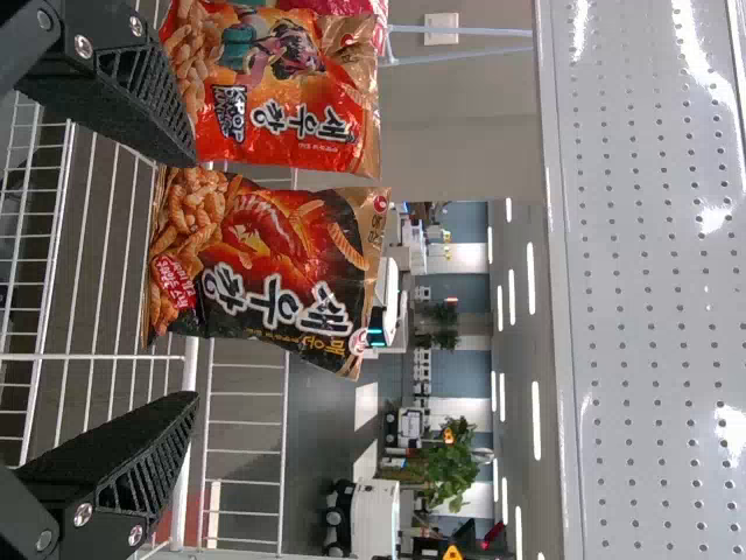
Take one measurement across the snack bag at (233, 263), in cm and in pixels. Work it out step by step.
Actual size ≈ 19.2 cm
Edge pixels: (150, 250), (374, 285)
Apparent size = sqrt((374 - 150)^2 + (285 - 250)^2) = 227 px
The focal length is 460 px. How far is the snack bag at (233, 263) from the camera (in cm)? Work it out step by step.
Distance = focal length * actual size / apparent size = 460 * 19.2 / 227 = 38.9 cm
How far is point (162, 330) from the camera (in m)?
0.391
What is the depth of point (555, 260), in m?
0.414
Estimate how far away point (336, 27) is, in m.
0.436
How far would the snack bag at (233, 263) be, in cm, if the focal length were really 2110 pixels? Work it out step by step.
Distance = focal length * actual size / apparent size = 2110 * 19.2 / 227 = 178.5 cm
